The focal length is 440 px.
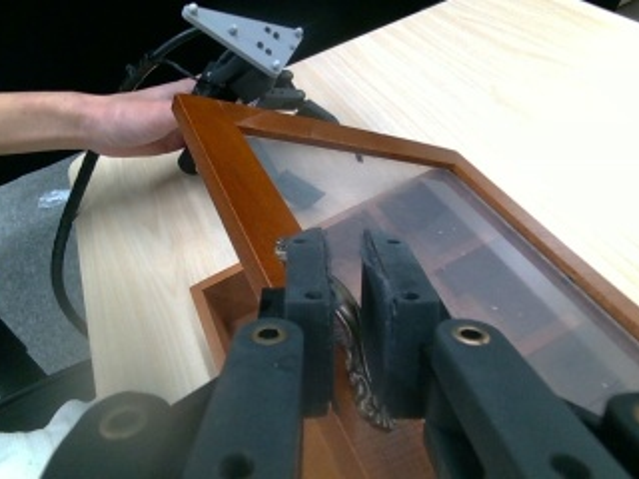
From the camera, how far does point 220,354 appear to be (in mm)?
242

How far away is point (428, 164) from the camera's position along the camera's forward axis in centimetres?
31.5

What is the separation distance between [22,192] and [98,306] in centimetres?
157.6

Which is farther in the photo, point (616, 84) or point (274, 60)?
point (616, 84)

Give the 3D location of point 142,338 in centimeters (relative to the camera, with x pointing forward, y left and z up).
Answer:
(31.8, 13.2, -7.4)

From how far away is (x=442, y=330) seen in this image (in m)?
0.072

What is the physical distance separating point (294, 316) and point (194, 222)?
32.5cm

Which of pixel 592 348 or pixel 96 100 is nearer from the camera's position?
pixel 592 348

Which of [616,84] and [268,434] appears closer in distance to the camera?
[268,434]

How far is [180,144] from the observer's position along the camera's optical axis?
1.313 feet

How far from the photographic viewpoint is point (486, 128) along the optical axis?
399 mm

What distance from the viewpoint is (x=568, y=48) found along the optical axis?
455 mm

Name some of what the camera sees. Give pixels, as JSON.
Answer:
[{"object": "small ornate metal latch", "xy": [352, 350]}]

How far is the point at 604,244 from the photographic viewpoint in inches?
12.09

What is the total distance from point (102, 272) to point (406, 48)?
15.90 inches

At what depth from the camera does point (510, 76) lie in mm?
442

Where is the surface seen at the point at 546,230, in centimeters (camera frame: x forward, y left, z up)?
(27.8, -14.3, 0.6)

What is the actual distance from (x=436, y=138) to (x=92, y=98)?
0.295 meters
